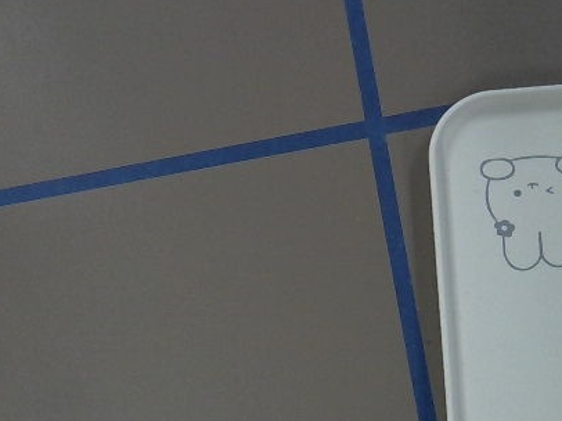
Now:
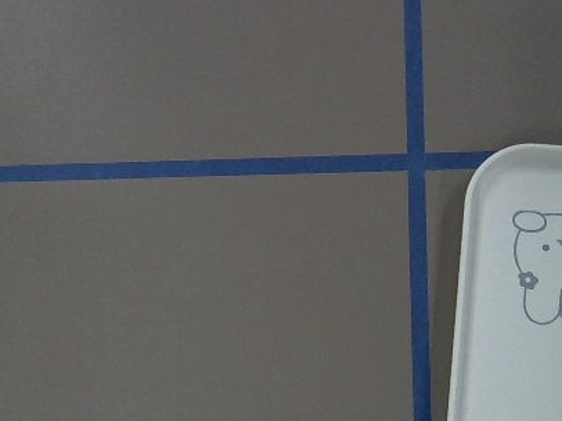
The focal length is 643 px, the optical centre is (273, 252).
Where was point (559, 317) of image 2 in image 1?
[541, 261]
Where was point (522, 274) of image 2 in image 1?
[498, 223]
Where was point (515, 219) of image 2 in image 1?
[483, 169]
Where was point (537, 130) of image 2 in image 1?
[492, 77]
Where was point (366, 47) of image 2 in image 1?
[307, 20]
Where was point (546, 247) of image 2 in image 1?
[517, 192]
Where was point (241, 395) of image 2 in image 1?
[238, 387]
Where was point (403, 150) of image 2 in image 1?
[360, 117]
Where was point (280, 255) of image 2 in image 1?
[254, 242]
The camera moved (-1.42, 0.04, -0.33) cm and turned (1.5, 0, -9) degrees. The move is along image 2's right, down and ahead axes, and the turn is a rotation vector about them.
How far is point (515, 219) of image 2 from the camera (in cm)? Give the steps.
In image 1: (483, 169)
Lens distortion: small
With the camera's turn undone = (483, 169) rotated by (-1.5, 0, 9) degrees = (492, 220)
Parallax in x = 492 - 515 = -23 px
Pixels from centre = 492 - 273 = 219 px
Depth = (focal length · move right - pixels from centre · move ahead) / parallax = (643 · (-1.42) - 219 · (-0.33)) / (-23) = (-913.06 - (-72.27)) / (-23) = -840.79 / (-23) = 36.6 cm
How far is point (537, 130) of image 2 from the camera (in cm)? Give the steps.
In image 1: (492, 77)
Lens distortion: small
With the camera's turn undone = (492, 77) rotated by (-1.5, 0, 9) degrees = (514, 131)
Parallax in x = 514 - 537 = -23 px
Pixels from centre = 514 - 273 = 241 px
Depth = (focal length · move right - pixels from centre · move ahead) / parallax = (643 · (-1.42) - 241 · (-0.33)) / (-23) = (-913.06 - (-79.53)) / (-23) = -833.53 / (-23) = 36.2 cm
